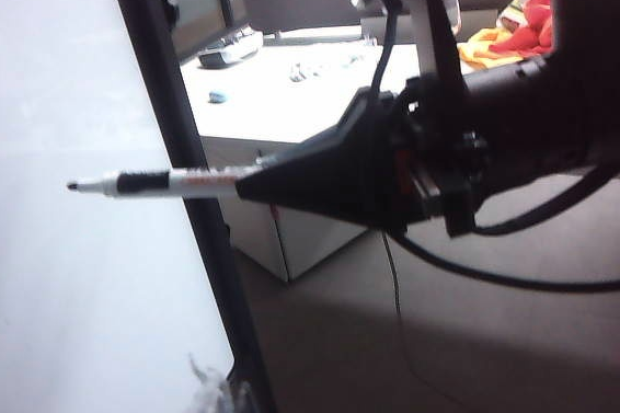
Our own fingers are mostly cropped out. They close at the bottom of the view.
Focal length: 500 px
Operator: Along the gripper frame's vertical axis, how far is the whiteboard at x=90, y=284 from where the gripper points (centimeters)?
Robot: 17.3 cm down
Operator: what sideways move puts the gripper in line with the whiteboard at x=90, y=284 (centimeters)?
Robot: 14.5 cm to the left
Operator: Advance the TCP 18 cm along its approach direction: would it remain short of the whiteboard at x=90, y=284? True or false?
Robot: True
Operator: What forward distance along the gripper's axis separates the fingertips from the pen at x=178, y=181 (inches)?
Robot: 6.6 in
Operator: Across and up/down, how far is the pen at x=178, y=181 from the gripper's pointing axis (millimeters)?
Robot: 45 mm to the left / 36 mm down
